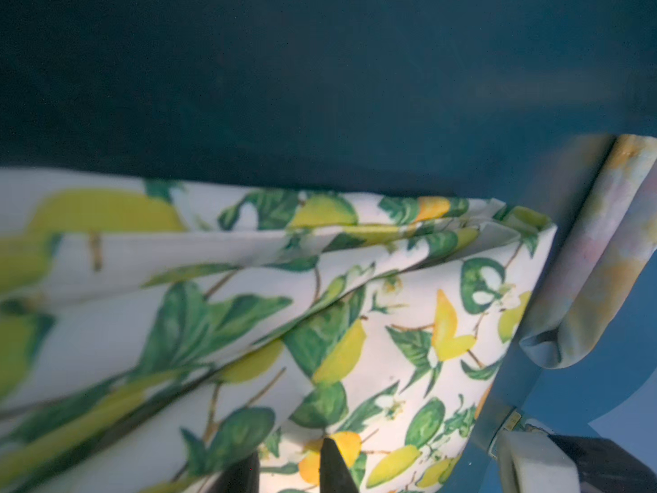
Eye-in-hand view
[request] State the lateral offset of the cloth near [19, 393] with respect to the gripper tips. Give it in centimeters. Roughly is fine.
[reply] 5 centimeters to the left
